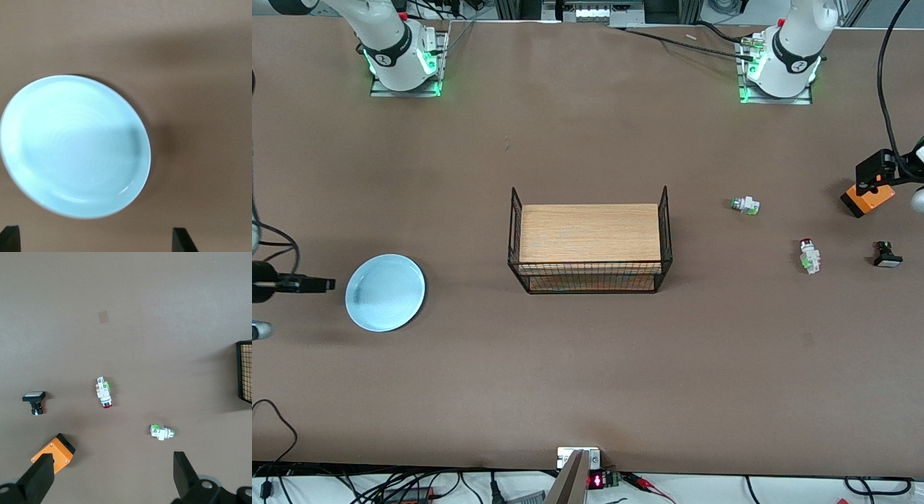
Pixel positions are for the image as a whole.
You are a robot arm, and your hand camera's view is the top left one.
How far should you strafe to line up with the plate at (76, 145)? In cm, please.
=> Roughly 3.8 centimetres left.
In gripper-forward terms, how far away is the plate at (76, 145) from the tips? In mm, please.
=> Roughly 165 millimetres ahead of the tips.
